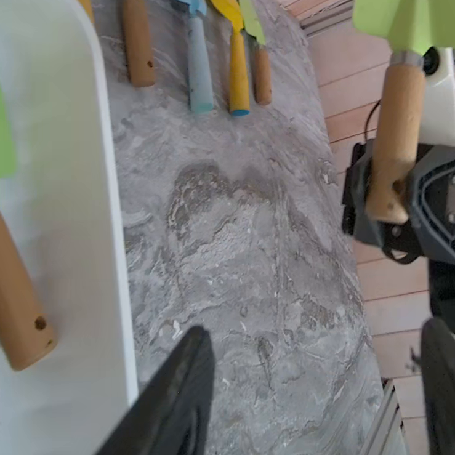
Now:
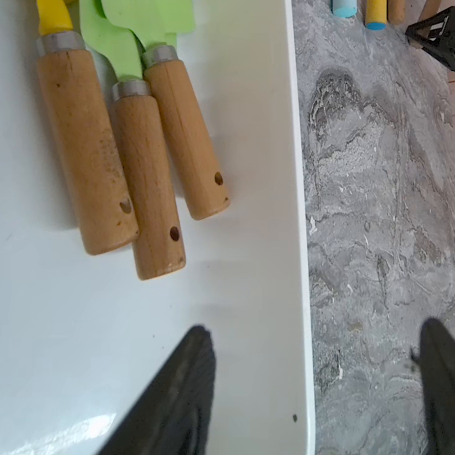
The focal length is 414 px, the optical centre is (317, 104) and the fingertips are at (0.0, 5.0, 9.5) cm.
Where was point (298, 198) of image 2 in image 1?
[125, 327]
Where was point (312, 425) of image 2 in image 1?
out of view
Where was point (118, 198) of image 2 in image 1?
out of view
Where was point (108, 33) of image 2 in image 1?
out of view
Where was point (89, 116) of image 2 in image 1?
out of view
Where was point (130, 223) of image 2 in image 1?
out of view
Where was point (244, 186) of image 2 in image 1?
[71, 324]
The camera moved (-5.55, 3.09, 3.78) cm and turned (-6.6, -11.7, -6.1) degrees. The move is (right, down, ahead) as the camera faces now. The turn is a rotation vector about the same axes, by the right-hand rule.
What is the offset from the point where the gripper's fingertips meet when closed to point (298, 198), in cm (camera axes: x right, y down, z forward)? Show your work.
Match in image 1: (125, 327)
Lens distortion: small
With the camera's turn undone = (125, 327) rotated by (6.6, 11.7, 6.1) degrees = (209, 241)
Parallax in x = 209 − 298 = -89 px
Pixels from centre = 209 − 317 = -108 px
Depth = (focal length × move right − pixels from centre × move ahead) / parallax = (414 × (-5.55) − (-108) × 3.78) / (-89) = (-2297.7 − (-408.24)) / (-89) = -1889.46 / (-89) = 21.2 cm
Right of the camera ≈ -0.9 cm
Down from the camera ≈ 4.5 cm
From the fingertips = (right, down, depth) − fingertips = (-0.9, 4.5, 21.2) − (0.0, 5.0, 9.5) = (-0.9, -0.5, 11.7) cm
Between the fingers? no
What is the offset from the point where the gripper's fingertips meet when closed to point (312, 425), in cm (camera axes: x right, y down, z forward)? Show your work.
Match in image 1: out of view, so can't triangulate
Depth by eye ≈ 20.1 cm
Right of the camera ≈ -0.2 cm
Down from the camera ≈ 14.6 cm
From the fingertips = (right, down, depth) − fingertips = (-0.2, 14.6, 20.1) − (0.0, 5.0, 9.5) = (-0.2, 9.6, 10.6) cm
Between the fingers? no
